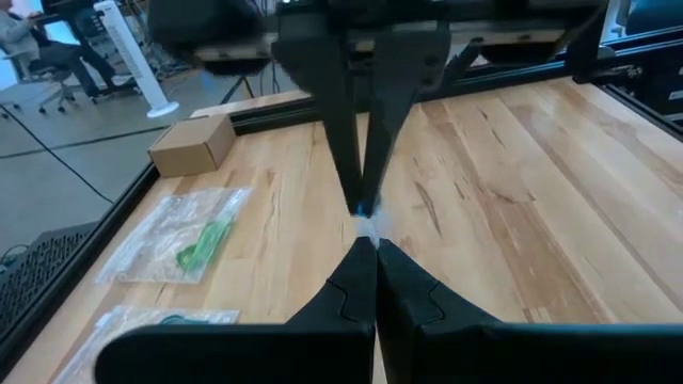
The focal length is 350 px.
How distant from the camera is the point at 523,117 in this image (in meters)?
0.500

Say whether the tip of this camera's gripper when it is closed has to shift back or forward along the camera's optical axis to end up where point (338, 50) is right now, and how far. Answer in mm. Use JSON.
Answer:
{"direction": "forward", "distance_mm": 27}

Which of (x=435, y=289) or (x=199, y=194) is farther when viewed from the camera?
(x=199, y=194)

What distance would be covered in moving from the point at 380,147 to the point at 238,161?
469mm

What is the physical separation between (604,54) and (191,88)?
3.671 meters

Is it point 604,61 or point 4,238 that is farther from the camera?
point 4,238

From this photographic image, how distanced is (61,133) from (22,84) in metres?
0.842

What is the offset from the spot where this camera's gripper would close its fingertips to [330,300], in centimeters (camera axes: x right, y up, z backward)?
(-1.3, -0.1, 4.4)

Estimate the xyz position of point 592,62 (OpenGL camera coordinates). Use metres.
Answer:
(0.402, 0.215, -0.553)

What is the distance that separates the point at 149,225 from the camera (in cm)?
47.2

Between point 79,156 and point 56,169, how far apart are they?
0.601 feet

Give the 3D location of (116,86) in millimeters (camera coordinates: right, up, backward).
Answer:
(-2396, 1142, -3607)

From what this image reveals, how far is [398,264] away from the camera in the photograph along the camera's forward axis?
0.270 ft

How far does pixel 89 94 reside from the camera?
3637 millimetres

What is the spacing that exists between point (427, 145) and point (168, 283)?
37.4cm

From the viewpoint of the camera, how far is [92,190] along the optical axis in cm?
223.6

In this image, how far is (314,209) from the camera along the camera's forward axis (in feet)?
1.420

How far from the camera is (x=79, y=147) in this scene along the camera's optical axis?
2.917 m

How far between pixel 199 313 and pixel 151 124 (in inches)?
123.37

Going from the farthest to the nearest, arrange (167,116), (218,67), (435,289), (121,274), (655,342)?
1. (167,116)
2. (121,274)
3. (218,67)
4. (435,289)
5. (655,342)

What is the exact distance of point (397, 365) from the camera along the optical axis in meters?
0.074

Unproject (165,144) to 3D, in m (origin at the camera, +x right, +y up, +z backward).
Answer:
(-0.293, 0.083, -0.566)

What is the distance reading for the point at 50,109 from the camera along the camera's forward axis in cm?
371.4

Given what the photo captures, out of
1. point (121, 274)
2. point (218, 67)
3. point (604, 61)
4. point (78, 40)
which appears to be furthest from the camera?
point (78, 40)

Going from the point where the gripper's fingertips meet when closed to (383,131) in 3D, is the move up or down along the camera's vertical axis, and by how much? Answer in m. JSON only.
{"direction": "up", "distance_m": 0.046}

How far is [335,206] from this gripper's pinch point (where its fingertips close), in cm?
32.1
